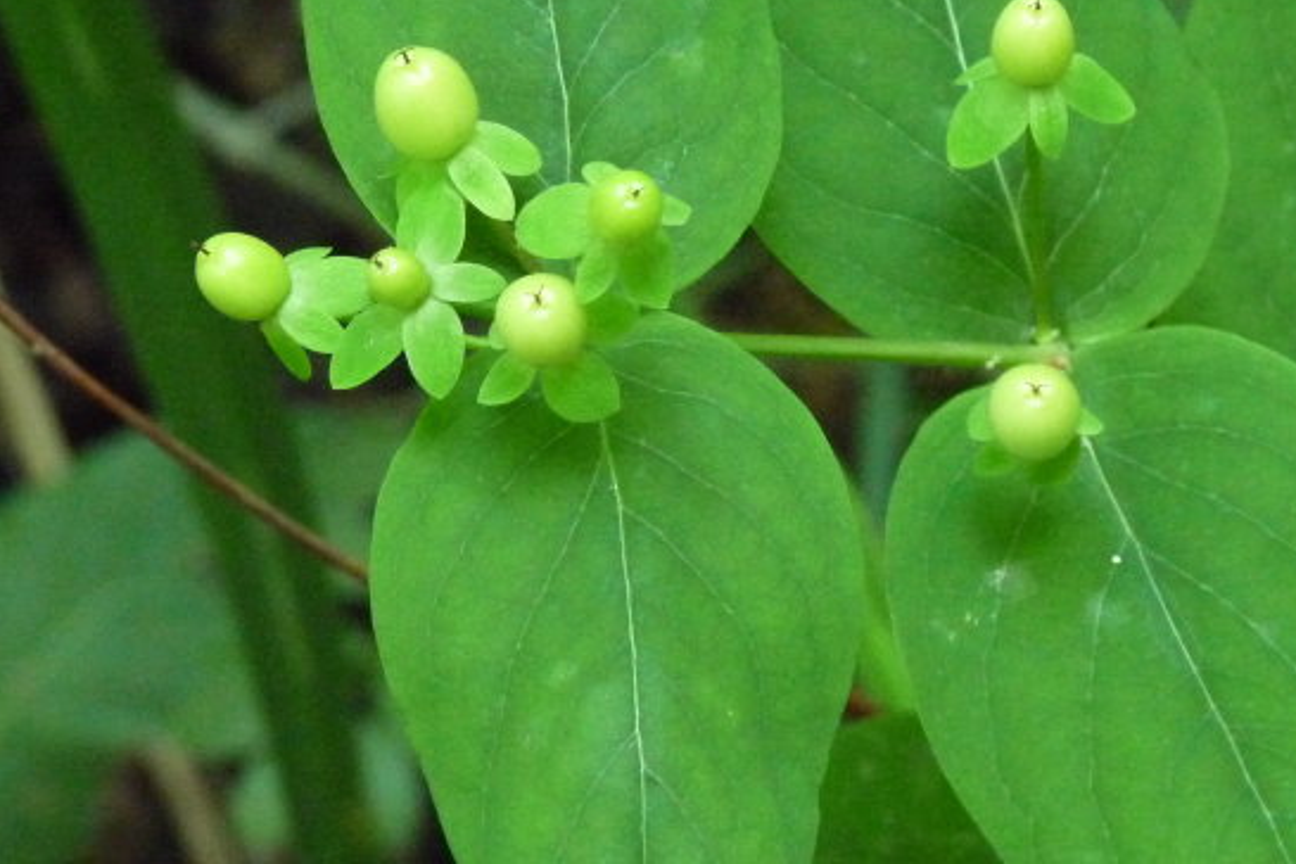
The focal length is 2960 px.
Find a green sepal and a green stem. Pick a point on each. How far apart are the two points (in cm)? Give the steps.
Green sepal: pixel (435, 347), depth ~ 24.4 cm
Green stem: pixel (896, 350), depth ~ 26.0 cm
Difference in the image plane ~ 3.9 cm
Depth difference = 26.0 - 24.4 = 1.6 cm
Distance = sqrt(difference in the image plane**2 + depth difference**2) = sqrt(3.9**2 + 1.6**2) = 4.2 cm
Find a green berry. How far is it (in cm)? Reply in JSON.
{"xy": [426, 103], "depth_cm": 24.0}
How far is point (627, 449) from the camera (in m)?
0.248
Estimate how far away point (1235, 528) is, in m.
0.249
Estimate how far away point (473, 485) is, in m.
0.246
